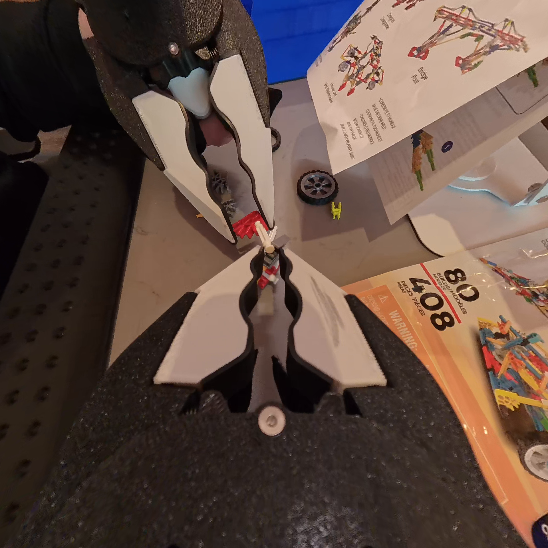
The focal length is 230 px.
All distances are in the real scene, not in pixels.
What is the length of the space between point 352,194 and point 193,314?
9.22 inches

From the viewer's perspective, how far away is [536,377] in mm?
172

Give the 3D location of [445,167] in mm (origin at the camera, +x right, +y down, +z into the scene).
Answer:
(115, -71, 154)

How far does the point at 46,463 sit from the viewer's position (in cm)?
15.2

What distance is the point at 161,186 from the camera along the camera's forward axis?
274 millimetres

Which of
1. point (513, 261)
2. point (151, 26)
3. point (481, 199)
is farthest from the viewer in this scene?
point (481, 199)

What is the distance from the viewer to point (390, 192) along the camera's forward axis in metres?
0.19

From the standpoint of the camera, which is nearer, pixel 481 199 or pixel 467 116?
pixel 467 116

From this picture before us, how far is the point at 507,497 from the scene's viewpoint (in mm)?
139

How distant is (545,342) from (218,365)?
0.26 m

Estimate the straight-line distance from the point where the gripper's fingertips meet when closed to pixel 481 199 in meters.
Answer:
0.25

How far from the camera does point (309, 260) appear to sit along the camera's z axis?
227mm

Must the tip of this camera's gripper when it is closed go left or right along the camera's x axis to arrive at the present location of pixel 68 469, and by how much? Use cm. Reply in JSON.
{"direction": "left", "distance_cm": 4.2}

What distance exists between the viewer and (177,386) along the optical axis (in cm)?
6.3

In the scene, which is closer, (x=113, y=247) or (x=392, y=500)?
(x=392, y=500)

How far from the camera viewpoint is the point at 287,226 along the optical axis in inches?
9.64

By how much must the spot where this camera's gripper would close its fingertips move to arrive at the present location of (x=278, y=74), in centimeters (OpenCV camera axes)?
(0.6, -28.0, 18.7)

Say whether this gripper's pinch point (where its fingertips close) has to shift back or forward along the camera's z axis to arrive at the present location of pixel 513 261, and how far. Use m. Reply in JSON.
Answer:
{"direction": "forward", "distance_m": 0.061}

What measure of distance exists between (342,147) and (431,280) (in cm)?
14.8

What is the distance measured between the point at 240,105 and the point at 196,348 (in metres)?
0.14

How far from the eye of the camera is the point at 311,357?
0.07 meters

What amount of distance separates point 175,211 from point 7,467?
233 mm

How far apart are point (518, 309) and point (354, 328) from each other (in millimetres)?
212

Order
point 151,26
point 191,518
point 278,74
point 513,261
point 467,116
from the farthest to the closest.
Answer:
1. point 278,74
2. point 513,261
3. point 467,116
4. point 151,26
5. point 191,518

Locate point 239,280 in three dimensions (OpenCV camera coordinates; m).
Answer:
(-0.016, 0.003, 0.103)

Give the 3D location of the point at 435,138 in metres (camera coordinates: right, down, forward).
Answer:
(0.114, -0.095, 0.162)

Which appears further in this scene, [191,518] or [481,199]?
[481,199]
